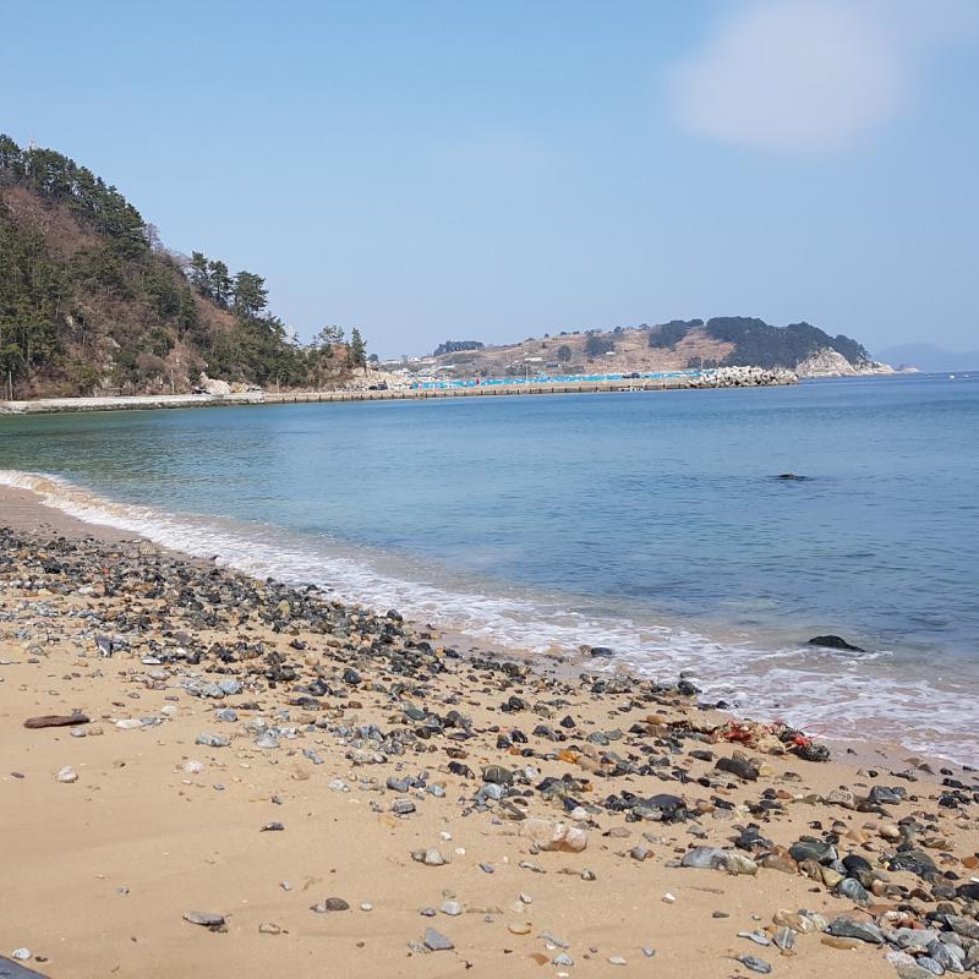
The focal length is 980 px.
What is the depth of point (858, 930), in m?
4.836
